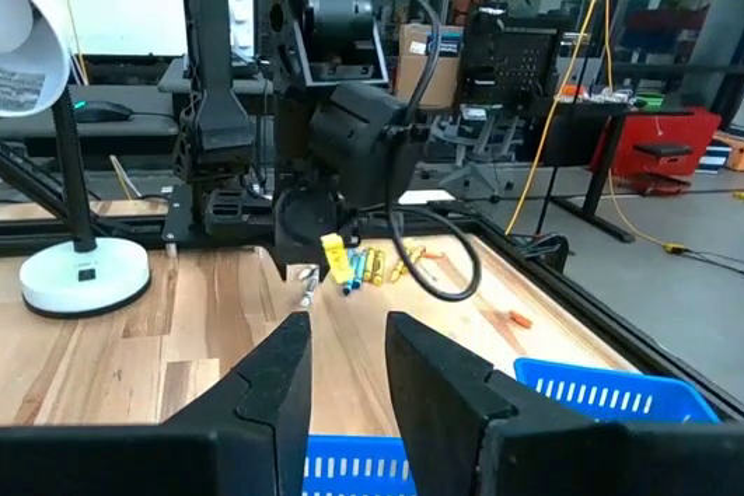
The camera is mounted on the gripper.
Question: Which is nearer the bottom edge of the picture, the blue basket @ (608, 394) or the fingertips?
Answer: The blue basket @ (608, 394)

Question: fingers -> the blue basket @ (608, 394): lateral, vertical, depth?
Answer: Right 187mm, down 140mm, forward 152mm

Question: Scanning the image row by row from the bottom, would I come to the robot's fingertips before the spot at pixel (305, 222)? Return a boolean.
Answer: True

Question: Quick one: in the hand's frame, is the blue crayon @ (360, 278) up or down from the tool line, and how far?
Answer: Down 157mm

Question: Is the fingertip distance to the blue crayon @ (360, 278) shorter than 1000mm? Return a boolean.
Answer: True

